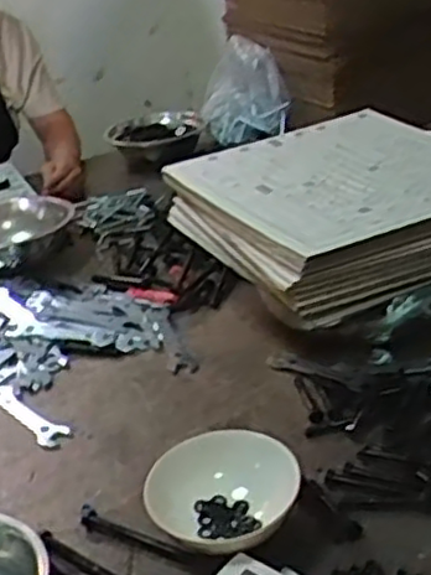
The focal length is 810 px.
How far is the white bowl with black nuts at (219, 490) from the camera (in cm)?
72.5
